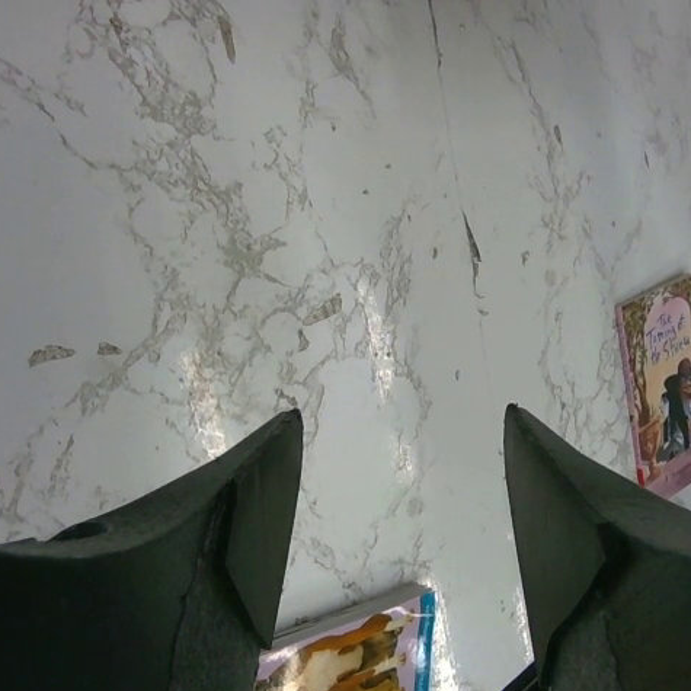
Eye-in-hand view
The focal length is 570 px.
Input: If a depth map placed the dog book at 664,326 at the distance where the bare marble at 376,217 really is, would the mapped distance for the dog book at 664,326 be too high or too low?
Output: too low
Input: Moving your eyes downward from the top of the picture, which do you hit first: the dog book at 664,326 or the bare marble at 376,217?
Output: the bare marble
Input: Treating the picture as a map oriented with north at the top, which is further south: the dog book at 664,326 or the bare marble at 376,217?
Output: the dog book
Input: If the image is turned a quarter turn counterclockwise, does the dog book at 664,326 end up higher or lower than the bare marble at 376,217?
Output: higher
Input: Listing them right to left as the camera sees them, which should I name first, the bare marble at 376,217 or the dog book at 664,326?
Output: the dog book
